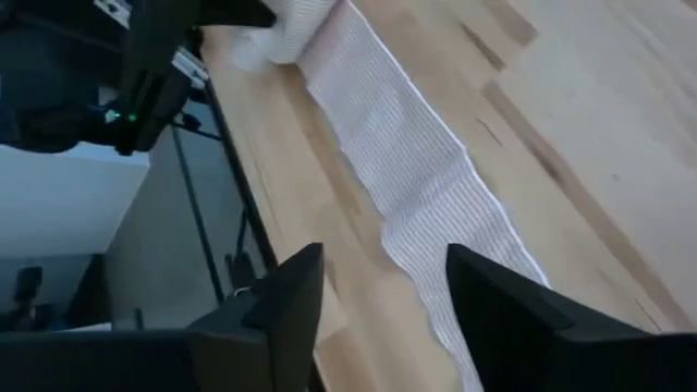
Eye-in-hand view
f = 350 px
Query: Should the hand be moved left or right to match up with the strip seen at (x=414, y=176)?
1) left 2) right
Result: 2)
Query: Along the approach vector, what's the offset from the TCP to the strip seen at (x=414, y=176)?
1) 136 mm 2) 1158 mm 3) 277 mm 4) 567 mm
Result: 1)
